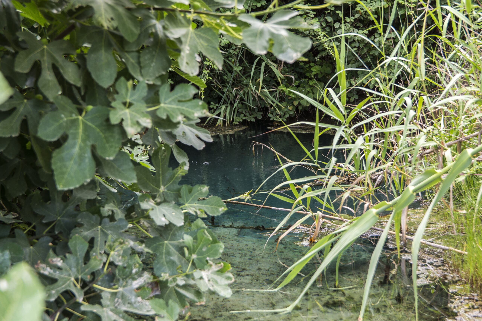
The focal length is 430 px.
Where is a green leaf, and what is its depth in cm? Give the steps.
Pixel: (78, 142)
Opposite edges: (71, 101), (73, 187)
Span in pixels = sqrt((73 - 71)**2 + (187 - 101)**2) = 86 px
Actual span ~ 17.0 cm
Depth = focal length * actual span / span in pixels = 430 * 17.0 / 86 = 85.0 cm
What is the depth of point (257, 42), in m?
0.859
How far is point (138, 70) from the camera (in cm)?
91.7
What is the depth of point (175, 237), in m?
1.020
